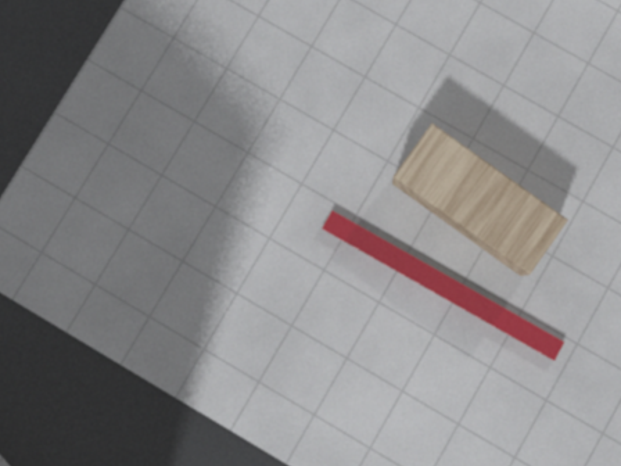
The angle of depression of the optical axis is 85°.
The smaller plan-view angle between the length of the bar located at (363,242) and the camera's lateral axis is 30°.
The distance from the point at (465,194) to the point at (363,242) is 2.1 inches.
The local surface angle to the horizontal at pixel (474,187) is 0°.
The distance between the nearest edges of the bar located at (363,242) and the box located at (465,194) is 0.6 inches.
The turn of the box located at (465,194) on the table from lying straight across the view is 36°.
